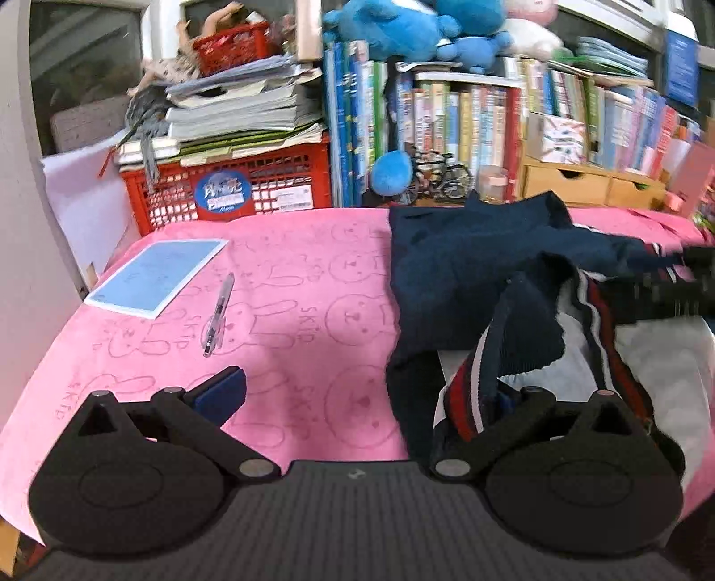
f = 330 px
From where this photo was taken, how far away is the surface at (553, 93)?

51.1 cm.

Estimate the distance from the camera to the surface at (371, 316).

32.2 cm.

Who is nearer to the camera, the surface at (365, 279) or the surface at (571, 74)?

The surface at (365, 279).

